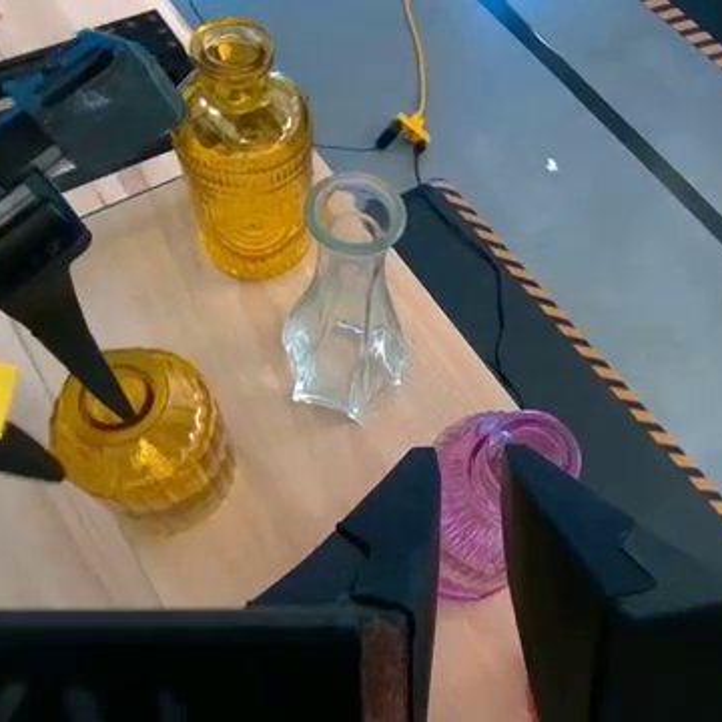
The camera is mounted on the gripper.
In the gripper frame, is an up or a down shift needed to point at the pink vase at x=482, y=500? down
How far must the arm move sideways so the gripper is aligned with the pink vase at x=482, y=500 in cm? 1.4 right
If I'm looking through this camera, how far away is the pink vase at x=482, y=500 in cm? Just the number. 21.8
